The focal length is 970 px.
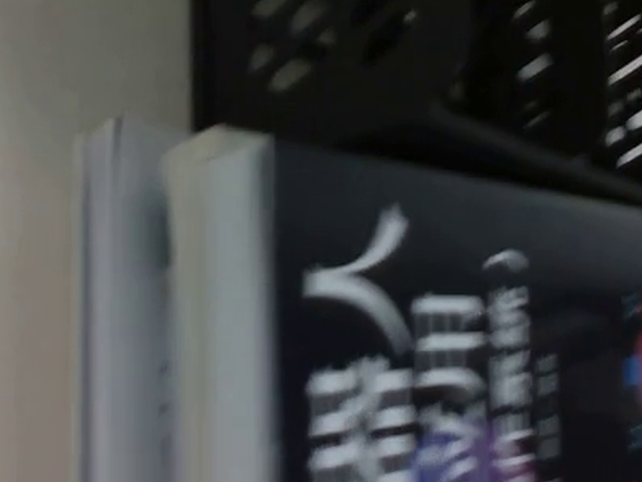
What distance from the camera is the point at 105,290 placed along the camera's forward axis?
0.221 m

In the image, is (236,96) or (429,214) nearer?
(429,214)

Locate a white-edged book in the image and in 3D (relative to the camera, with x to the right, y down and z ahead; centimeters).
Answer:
(122, 403), at (-4.4, 3.6, 21.8)

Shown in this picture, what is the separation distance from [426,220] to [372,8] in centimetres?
7.4

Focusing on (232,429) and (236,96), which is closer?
(232,429)

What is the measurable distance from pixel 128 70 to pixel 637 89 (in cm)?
27.3

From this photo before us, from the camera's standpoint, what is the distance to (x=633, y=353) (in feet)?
1.079

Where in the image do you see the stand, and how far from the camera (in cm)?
[492, 16], 45.5 cm

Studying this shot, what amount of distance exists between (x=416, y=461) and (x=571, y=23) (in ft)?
0.834

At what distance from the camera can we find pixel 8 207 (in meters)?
0.283

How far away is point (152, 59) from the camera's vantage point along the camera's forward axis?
335mm

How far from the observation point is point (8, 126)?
0.288 metres

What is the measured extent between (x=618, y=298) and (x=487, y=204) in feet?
0.268

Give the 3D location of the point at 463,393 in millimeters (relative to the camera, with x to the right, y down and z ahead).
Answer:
(37, 40, 250)

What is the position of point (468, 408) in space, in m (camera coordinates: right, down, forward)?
(0.038, 0.044, 0.251)

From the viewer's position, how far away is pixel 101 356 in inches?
8.58

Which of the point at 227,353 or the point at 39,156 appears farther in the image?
the point at 39,156

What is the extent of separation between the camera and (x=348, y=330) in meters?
0.220

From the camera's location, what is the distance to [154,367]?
225 mm
